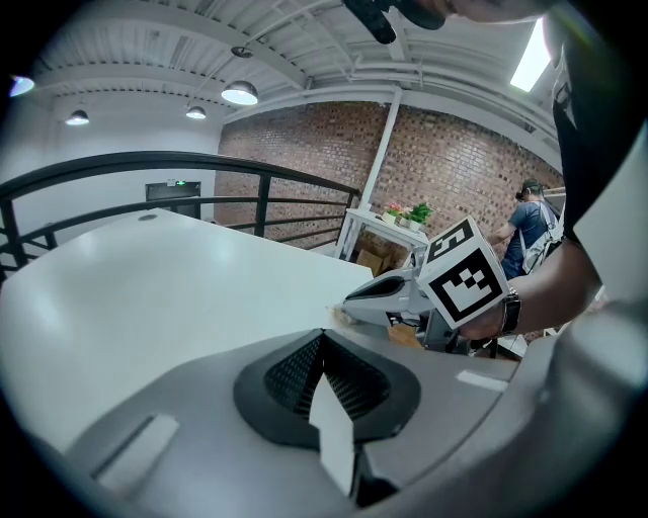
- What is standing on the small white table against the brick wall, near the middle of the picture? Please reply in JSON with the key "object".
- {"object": "potted plants"}
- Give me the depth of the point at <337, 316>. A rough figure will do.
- 0.2 metres.
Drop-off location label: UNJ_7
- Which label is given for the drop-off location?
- UNJ_7
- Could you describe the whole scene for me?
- A wide fisheye view shows an indoor space with a white tabletop, a black railing and a brick wall under a white ceiling with hanging lamps. On the right, someone's arm reaches in beside a gripper device carrying a black-and-white marker cube. Another person wearing a backpack is in the background.
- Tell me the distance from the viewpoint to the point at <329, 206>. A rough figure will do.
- 2.5 metres.
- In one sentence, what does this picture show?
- It shows a gripper's-eye view of a white table in a brick-walled room, with a person's arm next to a second device bearing a patterned marker cube.
